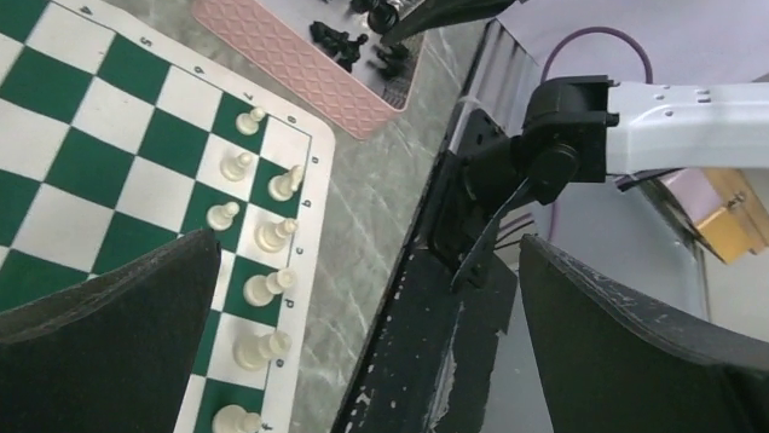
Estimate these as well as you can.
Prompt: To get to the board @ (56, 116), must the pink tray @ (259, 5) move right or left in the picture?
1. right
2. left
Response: 2

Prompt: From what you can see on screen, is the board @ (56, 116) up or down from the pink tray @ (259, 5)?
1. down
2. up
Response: 1

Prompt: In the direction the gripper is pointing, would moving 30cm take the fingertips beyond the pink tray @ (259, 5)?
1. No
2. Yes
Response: 2

